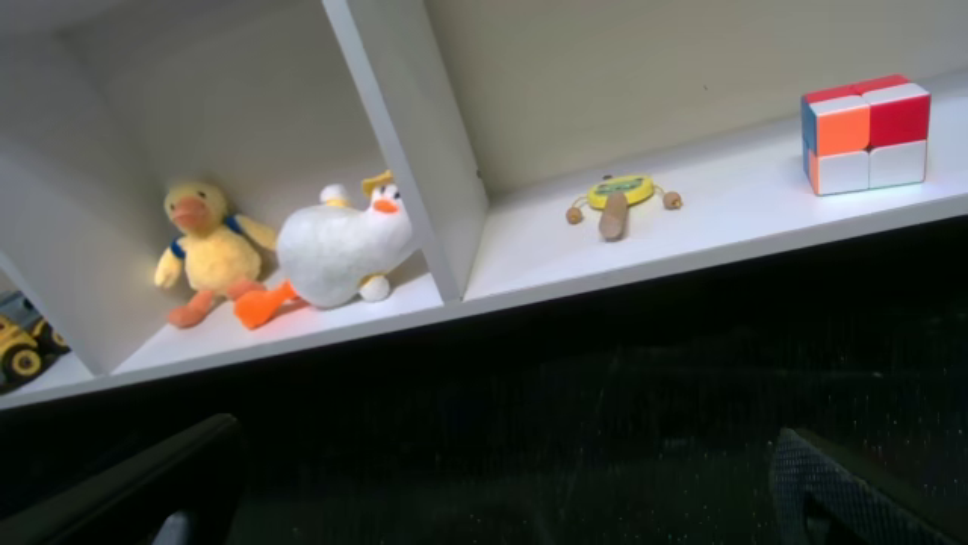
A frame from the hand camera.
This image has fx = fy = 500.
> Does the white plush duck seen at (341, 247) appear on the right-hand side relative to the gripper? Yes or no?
No.
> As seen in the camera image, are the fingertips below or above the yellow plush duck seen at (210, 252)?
The fingertips appear below the yellow plush duck seen at (210, 252) in the camera image.
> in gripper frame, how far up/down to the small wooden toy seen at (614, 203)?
The up/down offset of the small wooden toy seen at (614, 203) from the tool axis, in the gripper frame, is 4.9 cm down.
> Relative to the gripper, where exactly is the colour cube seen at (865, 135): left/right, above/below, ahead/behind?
The fingertips need to go 21.0 cm right, 1.3 cm up and 21.0 cm forward.
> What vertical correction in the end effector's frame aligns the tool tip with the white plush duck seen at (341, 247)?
The gripper's vertical error to the white plush duck seen at (341, 247), expressed in its own frame, is 7.1 cm down.
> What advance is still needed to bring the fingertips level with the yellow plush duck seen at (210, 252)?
The yellow plush duck seen at (210, 252) is 32.5 cm ahead.
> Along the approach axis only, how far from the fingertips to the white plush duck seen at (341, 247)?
Around 23.8 cm to go.
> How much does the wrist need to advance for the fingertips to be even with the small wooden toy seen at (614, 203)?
Roughly 26.9 cm.
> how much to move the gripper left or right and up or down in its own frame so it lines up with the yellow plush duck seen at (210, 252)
To line the gripper up with the yellow plush duck seen at (210, 252) in its own frame, it should move 25.1 cm left and 11.7 cm down.
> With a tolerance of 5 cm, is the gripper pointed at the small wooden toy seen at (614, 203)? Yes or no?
No.
